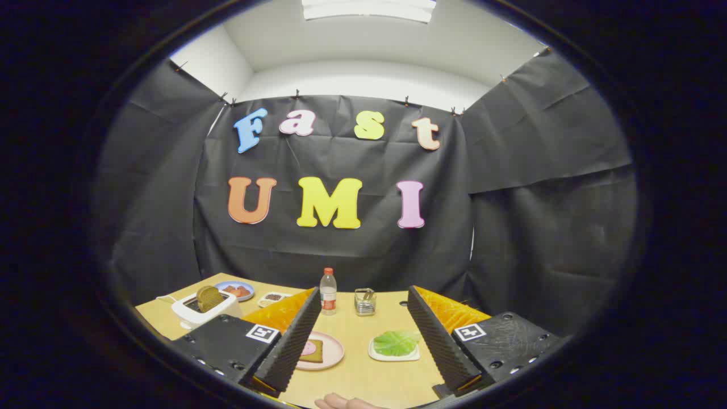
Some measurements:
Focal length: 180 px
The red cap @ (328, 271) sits 600 mm from the camera.
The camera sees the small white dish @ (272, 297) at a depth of 624 mm.
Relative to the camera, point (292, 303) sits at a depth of 107 mm.
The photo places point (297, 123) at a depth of 998 mm.
